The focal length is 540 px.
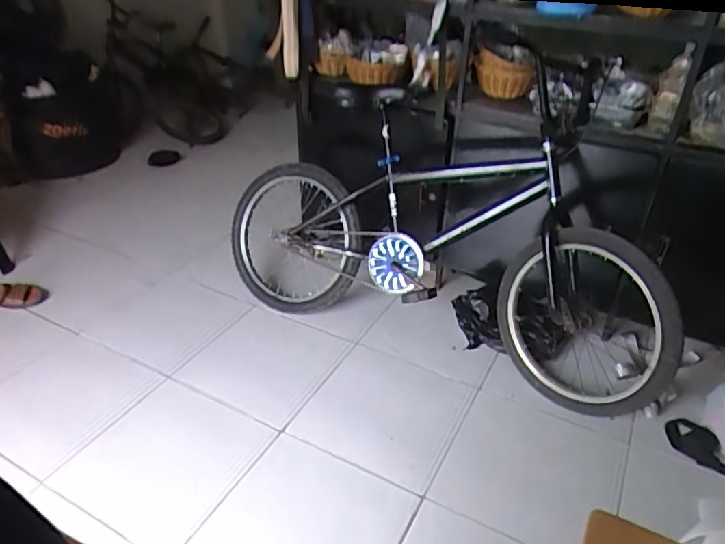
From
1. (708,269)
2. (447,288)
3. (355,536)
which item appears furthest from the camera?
(447,288)

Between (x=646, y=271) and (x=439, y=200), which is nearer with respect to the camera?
(x=646, y=271)

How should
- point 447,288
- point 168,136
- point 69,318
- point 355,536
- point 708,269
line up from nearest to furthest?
point 355,536 < point 708,269 < point 447,288 < point 69,318 < point 168,136

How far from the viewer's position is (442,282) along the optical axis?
6.290ft

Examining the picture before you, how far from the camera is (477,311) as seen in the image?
5.542 ft

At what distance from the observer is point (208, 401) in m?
1.492

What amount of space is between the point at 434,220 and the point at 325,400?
678mm

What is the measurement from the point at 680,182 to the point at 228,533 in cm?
134.5

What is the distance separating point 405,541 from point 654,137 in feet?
3.780

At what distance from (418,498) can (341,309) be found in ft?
2.215

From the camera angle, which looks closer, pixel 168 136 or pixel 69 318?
pixel 69 318

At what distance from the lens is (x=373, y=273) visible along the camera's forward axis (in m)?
1.585

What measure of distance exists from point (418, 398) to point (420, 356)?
0.125 metres

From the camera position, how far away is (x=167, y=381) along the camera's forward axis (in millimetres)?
1530

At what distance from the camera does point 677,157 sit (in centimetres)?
130.1

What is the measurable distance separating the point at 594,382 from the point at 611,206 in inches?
20.35

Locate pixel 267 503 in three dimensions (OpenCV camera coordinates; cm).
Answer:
(-21.9, 53.2, 125.2)

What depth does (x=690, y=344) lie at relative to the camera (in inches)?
64.58

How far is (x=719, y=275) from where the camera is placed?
147.9 cm

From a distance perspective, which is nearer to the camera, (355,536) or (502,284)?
(355,536)

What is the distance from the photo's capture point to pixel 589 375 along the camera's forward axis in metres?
1.442

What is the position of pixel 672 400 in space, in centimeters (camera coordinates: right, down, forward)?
(82.7, 34.4, 145.1)

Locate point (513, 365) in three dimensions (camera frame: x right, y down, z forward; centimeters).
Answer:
(43.6, 27.0, 157.3)
